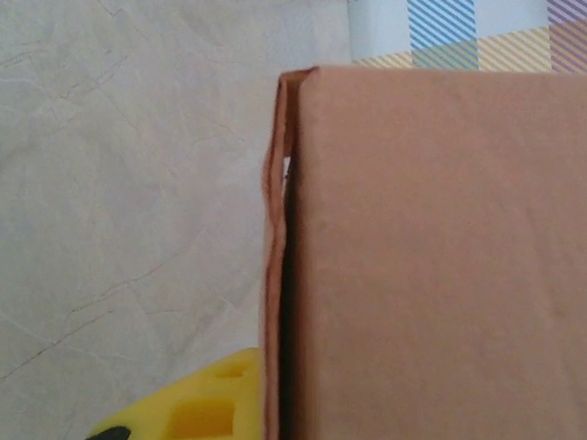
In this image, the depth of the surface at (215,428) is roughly 7 centimetres.
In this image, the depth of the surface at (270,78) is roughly 33 centimetres.
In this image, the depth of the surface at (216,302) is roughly 24 centimetres.
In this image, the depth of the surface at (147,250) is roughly 19 centimetres.
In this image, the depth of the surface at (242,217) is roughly 28 centimetres.
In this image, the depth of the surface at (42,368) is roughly 14 centimetres.
